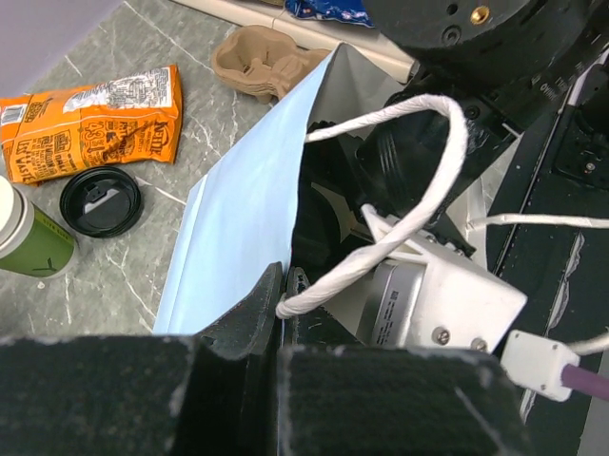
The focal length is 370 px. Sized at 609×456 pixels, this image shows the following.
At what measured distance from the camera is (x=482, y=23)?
0.091 metres

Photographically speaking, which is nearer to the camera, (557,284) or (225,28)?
(557,284)

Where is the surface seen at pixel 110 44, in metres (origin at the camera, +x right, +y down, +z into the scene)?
(-0.325, -0.315, 0.623)

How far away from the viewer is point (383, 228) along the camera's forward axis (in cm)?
15.4

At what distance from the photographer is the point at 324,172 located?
194 mm

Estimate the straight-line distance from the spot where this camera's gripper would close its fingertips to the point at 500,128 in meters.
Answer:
0.110

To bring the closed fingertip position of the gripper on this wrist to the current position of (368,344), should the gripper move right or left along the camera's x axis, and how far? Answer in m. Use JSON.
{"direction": "right", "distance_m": 0.029}

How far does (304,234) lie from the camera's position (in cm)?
16.4

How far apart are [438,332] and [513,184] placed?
0.421m

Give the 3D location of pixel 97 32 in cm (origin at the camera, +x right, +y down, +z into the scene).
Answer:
(-35.6, -34.2, 63.7)

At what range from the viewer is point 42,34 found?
0.591 m

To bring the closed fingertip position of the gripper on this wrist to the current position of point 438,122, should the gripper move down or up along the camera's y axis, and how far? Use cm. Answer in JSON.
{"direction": "up", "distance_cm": 6.4}

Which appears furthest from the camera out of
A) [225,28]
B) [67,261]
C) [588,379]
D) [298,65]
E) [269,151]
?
[225,28]

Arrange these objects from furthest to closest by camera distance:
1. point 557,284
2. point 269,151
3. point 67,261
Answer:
point 67,261, point 557,284, point 269,151

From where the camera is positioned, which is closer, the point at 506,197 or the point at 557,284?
the point at 557,284

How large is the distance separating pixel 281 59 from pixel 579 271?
0.448 m

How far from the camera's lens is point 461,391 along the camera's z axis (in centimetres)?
3.1

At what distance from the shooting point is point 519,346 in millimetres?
131

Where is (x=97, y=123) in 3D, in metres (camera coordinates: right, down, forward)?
(-0.277, -0.145, 0.496)

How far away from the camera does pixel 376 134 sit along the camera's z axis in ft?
0.584

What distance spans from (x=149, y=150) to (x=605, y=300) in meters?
0.576

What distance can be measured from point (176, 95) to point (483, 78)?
0.508 m

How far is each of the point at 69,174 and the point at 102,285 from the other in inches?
6.57

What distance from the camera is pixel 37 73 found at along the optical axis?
23.85 inches

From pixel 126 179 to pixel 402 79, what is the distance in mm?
405

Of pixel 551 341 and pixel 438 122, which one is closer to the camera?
pixel 551 341

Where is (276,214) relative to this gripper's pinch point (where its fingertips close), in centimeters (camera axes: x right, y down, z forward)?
(-0.6, -2.5, 1.2)
